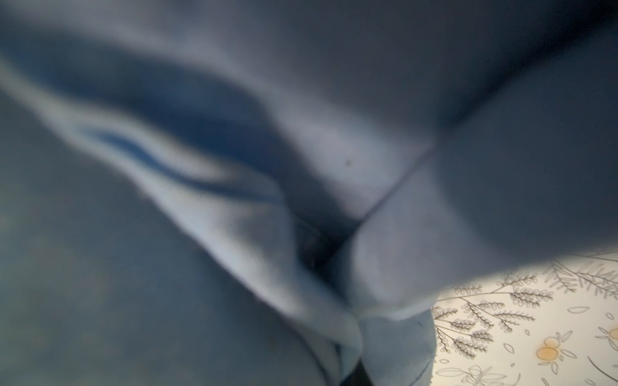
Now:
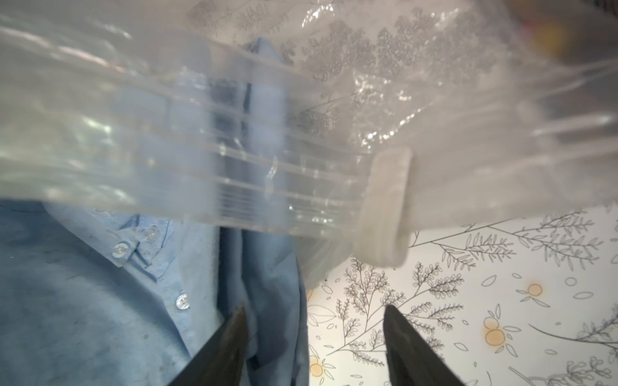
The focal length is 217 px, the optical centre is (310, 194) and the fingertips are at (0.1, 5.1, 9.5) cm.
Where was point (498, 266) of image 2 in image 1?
[598, 301]
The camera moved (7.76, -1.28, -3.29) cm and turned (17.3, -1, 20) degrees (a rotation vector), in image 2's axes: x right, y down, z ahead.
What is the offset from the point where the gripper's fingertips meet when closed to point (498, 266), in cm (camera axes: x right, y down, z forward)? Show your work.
Same point in image 1: (598, 301)
Lens distortion: small
Without the rotation = (598, 301) rotated by (-17.3, 1, -20) degrees = (685, 265)
Parallax in x = 685 - 498 = 187 px
Pixels from centre = 685 - 310 = 375 px
Depth = (focal length × move right - pixels from centre × move ahead) / parallax = (217 × 7.76 - 375 × (-3.29)) / 187 = (1683.92 - (-1233.75)) / 187 = 2917.67 / 187 = 15.6 cm
Right of the camera ≈ 13.6 cm
Down from the camera ≈ 4.9 cm
Offset = (right, down, depth) - fingertips = (13.6, 4.9, 15.6) - (0.1, 5.1, 9.5) = (13.5, -0.2, 6.1) cm
Is that point where the fingertips would close? no
